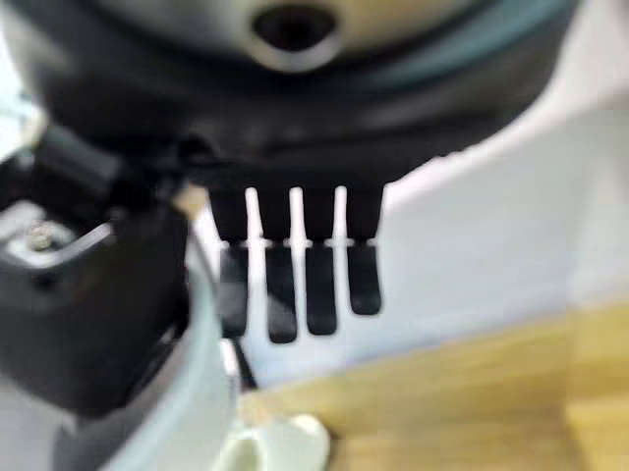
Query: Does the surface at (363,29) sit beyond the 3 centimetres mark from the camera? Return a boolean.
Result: true
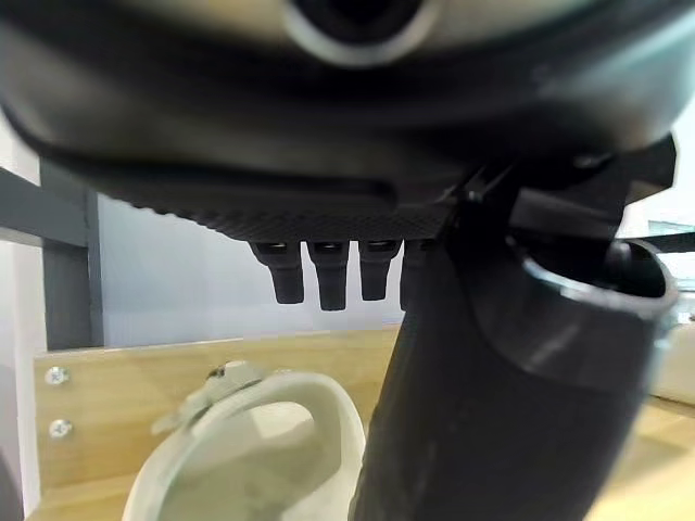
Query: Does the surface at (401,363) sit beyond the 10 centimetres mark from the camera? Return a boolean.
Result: false
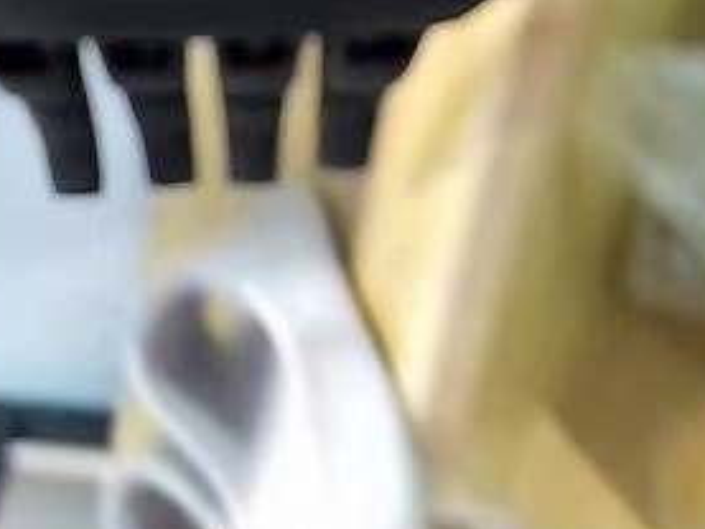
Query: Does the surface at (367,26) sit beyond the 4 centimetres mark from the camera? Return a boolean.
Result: true
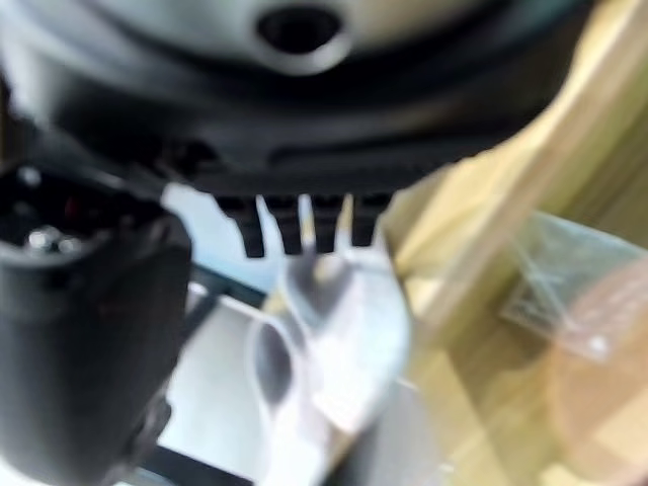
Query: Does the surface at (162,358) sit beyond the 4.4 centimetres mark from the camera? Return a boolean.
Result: true
